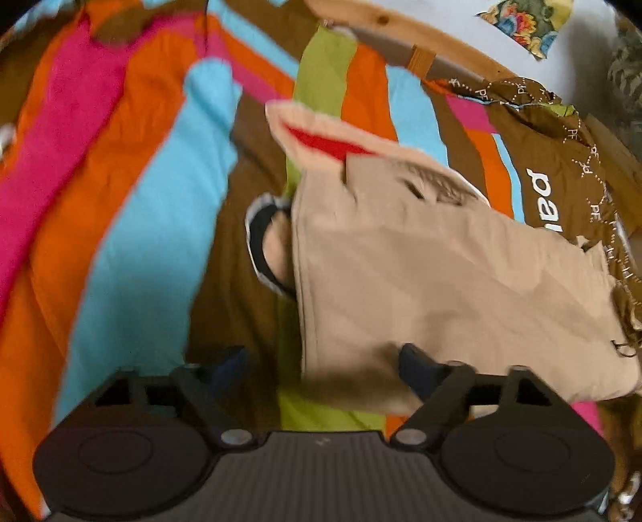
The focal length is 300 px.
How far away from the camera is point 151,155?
166 millimetres

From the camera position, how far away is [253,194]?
0.229m

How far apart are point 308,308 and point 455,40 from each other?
2.063 feet

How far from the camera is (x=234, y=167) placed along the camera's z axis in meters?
0.220

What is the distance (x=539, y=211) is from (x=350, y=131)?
37.2 cm

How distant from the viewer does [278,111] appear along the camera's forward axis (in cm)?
28.1

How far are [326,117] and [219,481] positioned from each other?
0.380 m

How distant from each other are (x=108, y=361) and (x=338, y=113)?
0.376 meters

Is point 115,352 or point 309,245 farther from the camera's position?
point 309,245

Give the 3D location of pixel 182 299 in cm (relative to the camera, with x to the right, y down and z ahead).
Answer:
(-7.9, 1.2, 15.2)

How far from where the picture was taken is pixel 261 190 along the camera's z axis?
23.8 centimetres

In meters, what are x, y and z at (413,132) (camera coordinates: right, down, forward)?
(0.133, -0.221, 0.401)

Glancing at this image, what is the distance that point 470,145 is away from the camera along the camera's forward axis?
423mm

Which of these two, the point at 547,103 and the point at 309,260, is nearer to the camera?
the point at 309,260

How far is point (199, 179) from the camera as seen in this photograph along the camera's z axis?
19.1 centimetres

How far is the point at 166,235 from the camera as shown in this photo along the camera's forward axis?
15.6cm

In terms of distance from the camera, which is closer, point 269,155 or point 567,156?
point 269,155
